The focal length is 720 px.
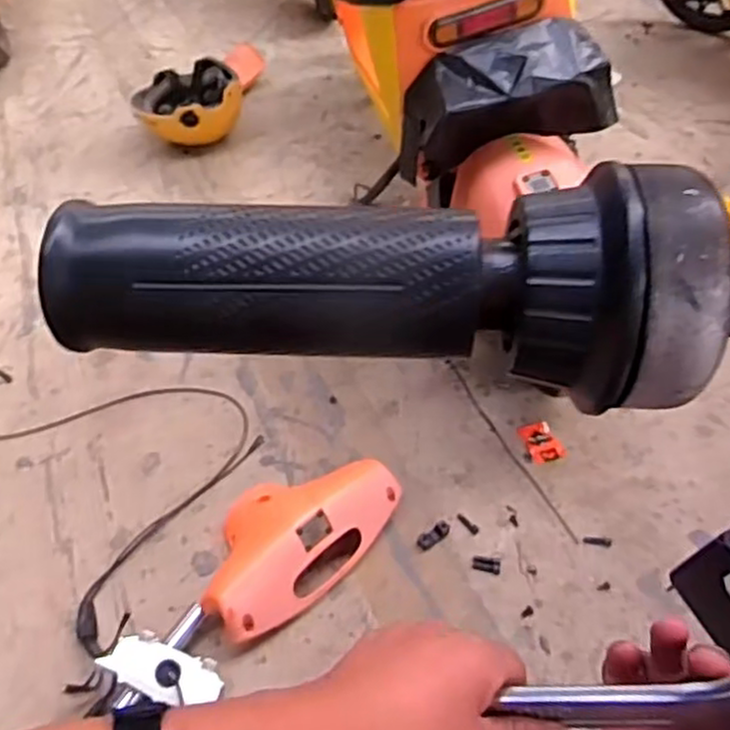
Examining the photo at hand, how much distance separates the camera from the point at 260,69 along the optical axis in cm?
204.8

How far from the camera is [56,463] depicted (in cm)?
108.2

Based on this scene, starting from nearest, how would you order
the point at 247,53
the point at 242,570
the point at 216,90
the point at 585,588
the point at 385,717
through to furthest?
1. the point at 385,717
2. the point at 242,570
3. the point at 585,588
4. the point at 216,90
5. the point at 247,53

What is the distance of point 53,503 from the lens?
3.382 ft

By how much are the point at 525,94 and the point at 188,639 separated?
2.614ft

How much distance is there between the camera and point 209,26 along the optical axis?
7.747 feet

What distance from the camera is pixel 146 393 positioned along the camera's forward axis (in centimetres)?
119.5

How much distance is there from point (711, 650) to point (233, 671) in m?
0.655

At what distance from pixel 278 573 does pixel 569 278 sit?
802 millimetres

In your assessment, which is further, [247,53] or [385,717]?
[247,53]

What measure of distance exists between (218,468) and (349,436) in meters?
0.209

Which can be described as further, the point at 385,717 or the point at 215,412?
the point at 215,412

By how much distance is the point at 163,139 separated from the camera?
5.537 feet

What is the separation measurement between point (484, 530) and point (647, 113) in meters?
1.525

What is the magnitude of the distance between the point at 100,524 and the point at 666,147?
5.379 feet

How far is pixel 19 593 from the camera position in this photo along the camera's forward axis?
3.044 ft

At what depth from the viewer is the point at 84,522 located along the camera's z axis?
39.64 inches

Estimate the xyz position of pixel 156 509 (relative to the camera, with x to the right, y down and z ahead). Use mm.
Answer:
(-299, 207, 1029)

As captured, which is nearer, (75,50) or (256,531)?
(256,531)

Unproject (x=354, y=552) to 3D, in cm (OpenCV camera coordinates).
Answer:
(-1.5, 24.9, 96.3)

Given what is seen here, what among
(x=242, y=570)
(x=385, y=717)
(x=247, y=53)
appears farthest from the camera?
(x=247, y=53)

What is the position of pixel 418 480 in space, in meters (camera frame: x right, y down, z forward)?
(0.081, 0.175, 1.100)

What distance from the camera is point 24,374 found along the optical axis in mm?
1207
